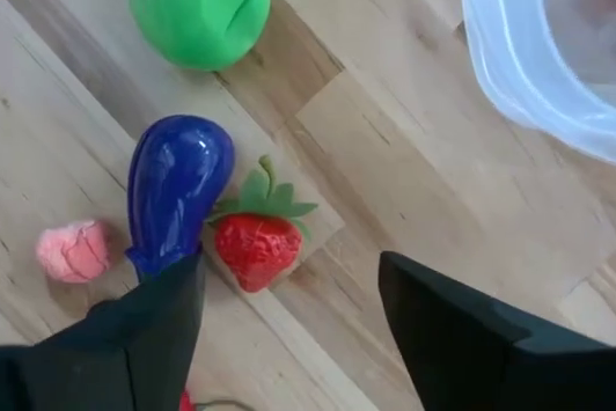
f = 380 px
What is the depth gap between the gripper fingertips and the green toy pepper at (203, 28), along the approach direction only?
4.1cm.

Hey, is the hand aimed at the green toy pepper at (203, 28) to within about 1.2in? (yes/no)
No.

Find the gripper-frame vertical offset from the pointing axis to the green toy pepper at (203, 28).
Up: 6.7cm.

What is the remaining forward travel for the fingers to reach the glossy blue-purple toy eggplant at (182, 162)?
3.7cm.

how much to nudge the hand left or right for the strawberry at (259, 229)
Left: 1.1cm.

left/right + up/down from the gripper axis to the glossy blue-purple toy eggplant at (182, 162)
Left: 3.9cm, up: 2.2cm.

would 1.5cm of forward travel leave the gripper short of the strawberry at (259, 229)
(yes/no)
Yes.

